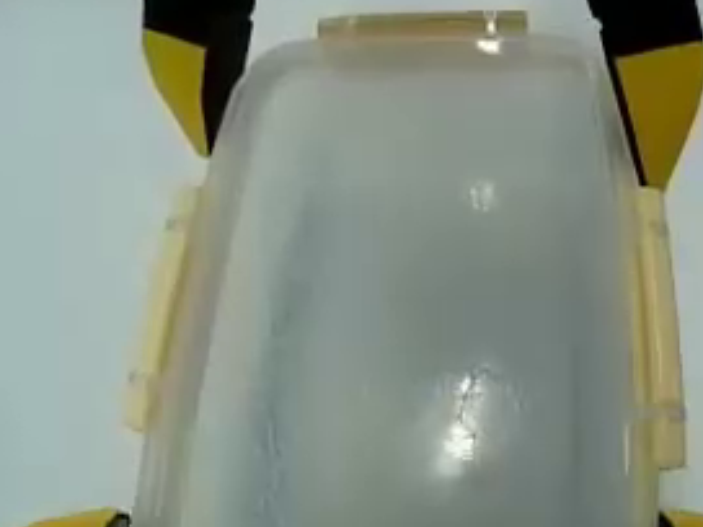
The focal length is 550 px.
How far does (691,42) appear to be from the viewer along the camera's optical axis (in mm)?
91

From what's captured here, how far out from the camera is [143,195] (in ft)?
0.781

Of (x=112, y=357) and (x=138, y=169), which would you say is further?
(x=138, y=169)

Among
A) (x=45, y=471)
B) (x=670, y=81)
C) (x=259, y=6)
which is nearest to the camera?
(x=670, y=81)

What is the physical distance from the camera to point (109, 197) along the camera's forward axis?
0.797 ft

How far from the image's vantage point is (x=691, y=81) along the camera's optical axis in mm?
96

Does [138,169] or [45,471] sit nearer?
[45,471]

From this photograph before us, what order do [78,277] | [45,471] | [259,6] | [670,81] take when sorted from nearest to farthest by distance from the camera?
[670,81], [45,471], [78,277], [259,6]

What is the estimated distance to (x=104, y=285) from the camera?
22.1 centimetres

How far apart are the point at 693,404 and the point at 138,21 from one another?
0.357 metres

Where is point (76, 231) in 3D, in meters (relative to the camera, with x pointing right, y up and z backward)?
(-0.133, 0.015, -0.239)

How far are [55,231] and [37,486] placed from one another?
4.78 inches

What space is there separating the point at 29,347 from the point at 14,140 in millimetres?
147

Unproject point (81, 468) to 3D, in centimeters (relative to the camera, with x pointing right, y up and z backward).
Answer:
(-10.8, -8.0, -18.7)

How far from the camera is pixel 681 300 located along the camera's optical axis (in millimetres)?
165

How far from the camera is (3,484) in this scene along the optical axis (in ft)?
0.629

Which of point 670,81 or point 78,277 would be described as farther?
point 78,277

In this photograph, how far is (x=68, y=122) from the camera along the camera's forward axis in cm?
27.9

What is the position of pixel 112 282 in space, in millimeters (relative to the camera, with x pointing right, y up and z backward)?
(-103, -8, -221)

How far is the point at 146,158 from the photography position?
0.814ft

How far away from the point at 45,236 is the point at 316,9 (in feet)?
0.599

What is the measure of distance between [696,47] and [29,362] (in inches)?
10.44
